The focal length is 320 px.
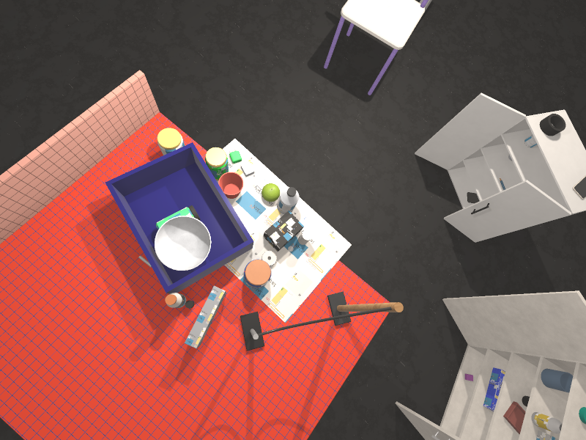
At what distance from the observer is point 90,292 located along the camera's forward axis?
3.326 feet

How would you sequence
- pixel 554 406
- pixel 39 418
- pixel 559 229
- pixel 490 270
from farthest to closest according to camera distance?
pixel 559 229 → pixel 490 270 → pixel 554 406 → pixel 39 418

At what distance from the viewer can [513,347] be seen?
63.64 inches

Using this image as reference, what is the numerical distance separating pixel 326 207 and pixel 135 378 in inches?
55.20

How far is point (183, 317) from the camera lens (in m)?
1.037

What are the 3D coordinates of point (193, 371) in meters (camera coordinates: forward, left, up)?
(1.000, 0.315, -0.476)

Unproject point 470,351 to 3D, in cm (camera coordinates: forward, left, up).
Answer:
(193.1, -107.9, -79.9)

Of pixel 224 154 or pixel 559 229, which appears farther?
pixel 559 229

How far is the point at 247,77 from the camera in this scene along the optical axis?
7.287ft

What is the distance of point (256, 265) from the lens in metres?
1.015

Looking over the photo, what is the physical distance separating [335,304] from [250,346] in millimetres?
319

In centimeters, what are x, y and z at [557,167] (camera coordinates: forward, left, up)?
(159.4, -132.7, 26.3)

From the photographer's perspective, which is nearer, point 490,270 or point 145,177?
point 145,177

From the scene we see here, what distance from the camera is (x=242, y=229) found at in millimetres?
1024

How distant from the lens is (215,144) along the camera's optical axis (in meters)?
2.047

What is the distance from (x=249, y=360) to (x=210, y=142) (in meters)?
1.443

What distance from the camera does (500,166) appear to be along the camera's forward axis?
194.6 cm

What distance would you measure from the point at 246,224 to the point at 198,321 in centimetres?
37.0

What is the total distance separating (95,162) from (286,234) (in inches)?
29.05

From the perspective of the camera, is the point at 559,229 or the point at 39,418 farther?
the point at 559,229

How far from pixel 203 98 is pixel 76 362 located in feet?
5.580

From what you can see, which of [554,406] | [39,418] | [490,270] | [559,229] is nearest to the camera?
[39,418]

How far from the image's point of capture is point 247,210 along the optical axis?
46.00 inches
